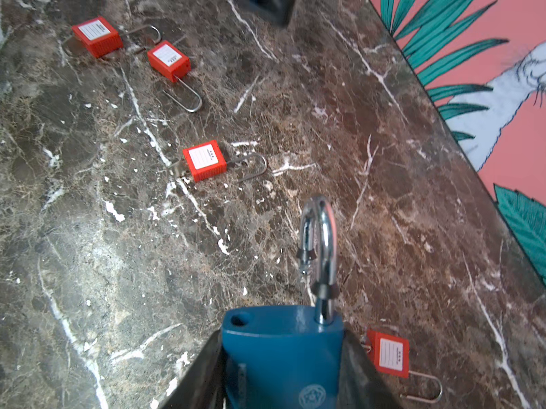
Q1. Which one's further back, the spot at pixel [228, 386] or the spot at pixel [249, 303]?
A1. The spot at pixel [249, 303].

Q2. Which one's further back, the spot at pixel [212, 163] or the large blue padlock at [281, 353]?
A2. The spot at pixel [212, 163].

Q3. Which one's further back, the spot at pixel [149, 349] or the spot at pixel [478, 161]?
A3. The spot at pixel [478, 161].

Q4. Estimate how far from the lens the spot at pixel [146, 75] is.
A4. Approx. 35.6 cm.

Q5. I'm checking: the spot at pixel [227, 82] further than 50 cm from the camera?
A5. No.

